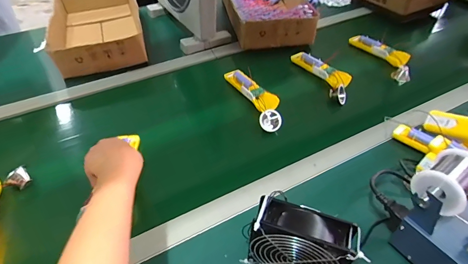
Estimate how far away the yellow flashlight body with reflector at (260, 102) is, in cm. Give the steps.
Edge pixels: (233, 70), (278, 129)
True size ≈ 17.2 cm
Size in the image = √((278 − 233)² + (129 − 70)²) = 74 px
Focal length ≈ 320 px
Depth = focal length × true size / size in the image = 320 × 17.2 / 74 = 74.4 cm
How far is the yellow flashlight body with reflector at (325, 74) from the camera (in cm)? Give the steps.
Edge pixels: (290, 56), (346, 95)
True size ≈ 17.3 cm
Size in the image = √((346 − 290)² + (95 − 56)²) = 68 px
Depth = focal length × true size / size in the image = 320 × 17.3 / 68 = 81.4 cm
